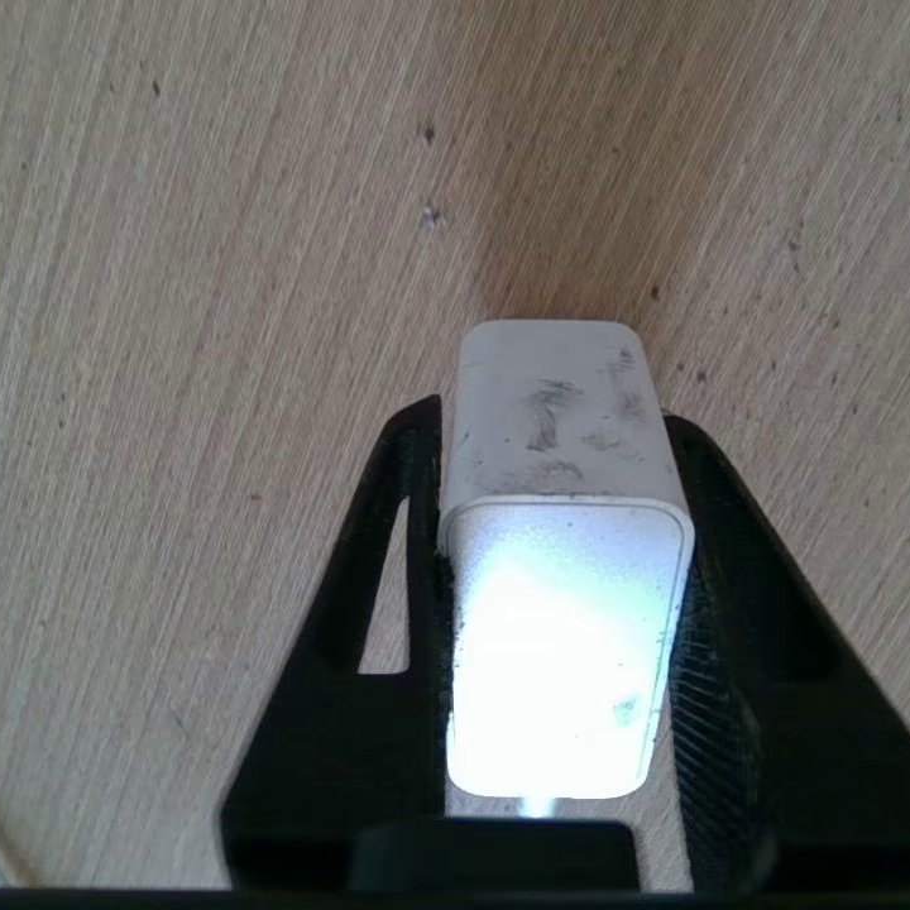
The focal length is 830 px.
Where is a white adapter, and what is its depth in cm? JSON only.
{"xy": [566, 526], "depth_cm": 9.4}
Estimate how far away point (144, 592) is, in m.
0.16
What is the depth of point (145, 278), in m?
0.14
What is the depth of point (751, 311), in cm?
13.7
